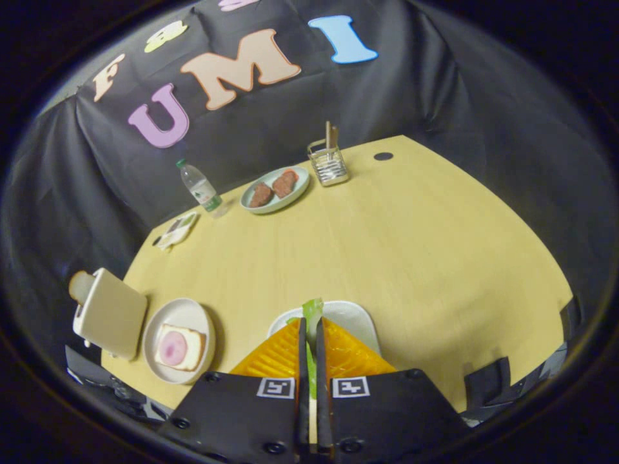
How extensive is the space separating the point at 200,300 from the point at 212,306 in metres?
0.05

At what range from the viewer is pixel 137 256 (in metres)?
0.70

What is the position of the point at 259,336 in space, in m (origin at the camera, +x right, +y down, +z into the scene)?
(-0.077, 0.181, 0.278)

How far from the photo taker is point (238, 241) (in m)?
0.50

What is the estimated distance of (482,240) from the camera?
0.26 metres

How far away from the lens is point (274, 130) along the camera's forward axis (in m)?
0.71

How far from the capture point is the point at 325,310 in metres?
0.27

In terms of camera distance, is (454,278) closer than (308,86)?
Yes

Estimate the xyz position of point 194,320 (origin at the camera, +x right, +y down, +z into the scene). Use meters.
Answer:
(-0.220, 0.188, 0.323)

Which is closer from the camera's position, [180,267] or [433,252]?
[433,252]

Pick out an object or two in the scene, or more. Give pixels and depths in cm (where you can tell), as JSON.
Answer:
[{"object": "clear plastic bottle", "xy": [200, 186]}, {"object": "pale wooden bench", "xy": [412, 258], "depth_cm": 29.3}, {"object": "white oval tray", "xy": [358, 316], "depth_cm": 24.3}, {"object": "wire holder", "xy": [329, 164]}, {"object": "cream boxy toaster", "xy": [109, 314]}, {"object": "bread slice", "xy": [180, 348], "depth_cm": 26.6}]

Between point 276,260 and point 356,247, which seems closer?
point 356,247

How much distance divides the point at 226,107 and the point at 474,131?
1000mm

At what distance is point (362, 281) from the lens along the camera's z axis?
297mm

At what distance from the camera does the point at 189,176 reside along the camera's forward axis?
53.4cm

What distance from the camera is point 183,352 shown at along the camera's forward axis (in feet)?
0.85

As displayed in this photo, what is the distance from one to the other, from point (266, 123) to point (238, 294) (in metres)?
0.69

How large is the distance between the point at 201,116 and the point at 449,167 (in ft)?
2.87
